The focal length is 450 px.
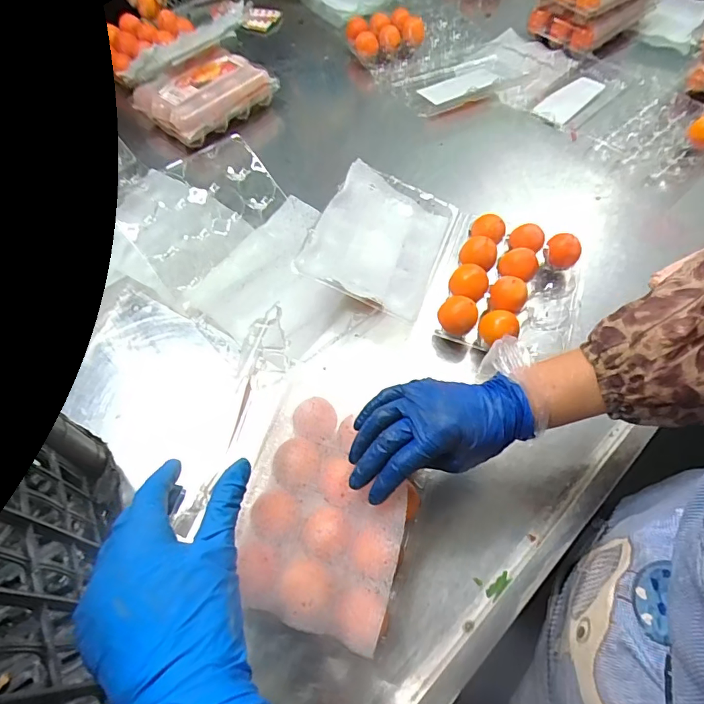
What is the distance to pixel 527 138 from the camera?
690mm

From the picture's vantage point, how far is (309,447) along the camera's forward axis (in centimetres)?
39.6

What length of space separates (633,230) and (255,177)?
1.665 feet

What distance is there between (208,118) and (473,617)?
68.9cm

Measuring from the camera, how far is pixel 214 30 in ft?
2.189

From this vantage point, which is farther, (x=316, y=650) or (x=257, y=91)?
(x=257, y=91)

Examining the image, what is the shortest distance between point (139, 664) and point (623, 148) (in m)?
0.808

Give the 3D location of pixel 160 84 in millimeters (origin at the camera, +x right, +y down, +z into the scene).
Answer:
(-273, -382, 645)

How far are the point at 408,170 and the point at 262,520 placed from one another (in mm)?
528

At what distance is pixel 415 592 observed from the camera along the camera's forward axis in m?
0.391

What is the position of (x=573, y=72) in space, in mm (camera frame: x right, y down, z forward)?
(376, -475, 766)

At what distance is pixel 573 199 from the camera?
633mm

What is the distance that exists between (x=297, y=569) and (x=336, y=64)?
2.607 ft

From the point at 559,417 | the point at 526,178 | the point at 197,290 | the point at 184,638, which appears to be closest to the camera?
the point at 184,638

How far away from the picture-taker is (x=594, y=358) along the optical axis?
0.345 m

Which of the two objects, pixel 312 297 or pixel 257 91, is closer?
pixel 312 297

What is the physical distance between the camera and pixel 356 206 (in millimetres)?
544

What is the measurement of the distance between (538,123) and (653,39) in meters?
0.370

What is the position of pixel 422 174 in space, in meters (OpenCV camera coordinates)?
(0.102, -0.258, 0.656)

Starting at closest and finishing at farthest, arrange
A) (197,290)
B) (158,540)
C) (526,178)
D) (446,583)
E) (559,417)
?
(158,540)
(559,417)
(446,583)
(197,290)
(526,178)

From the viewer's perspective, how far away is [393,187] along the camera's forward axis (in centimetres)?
56.7

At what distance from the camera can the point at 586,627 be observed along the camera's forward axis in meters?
0.302
